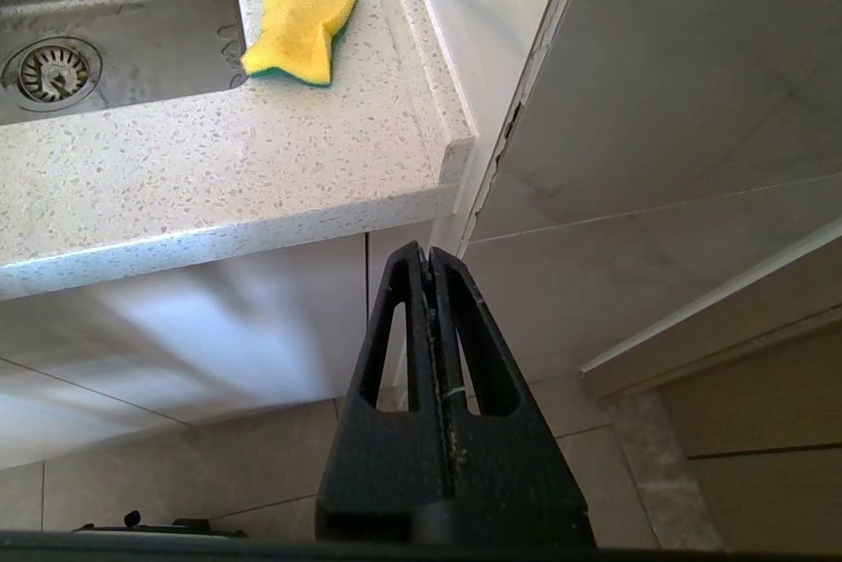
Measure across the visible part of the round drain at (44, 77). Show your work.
Physical span ≈ 12.2 cm
Edge pixels: (12, 93), (97, 51)
Apparent span = √((97 − 12)² + (93 − 51)²) = 95 px
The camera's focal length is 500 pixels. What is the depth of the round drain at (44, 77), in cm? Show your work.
Depth = focal length × physical span ÷ apparent span = 500 × 12.2 ÷ 95 = 64.2 cm
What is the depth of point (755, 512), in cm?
96.2
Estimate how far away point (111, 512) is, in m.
1.078
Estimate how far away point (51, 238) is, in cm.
29.5
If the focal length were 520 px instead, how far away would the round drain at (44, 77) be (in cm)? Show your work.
Depth = focal length × physical span ÷ apparent span = 520 × 12.2 ÷ 95 = 66.8 cm
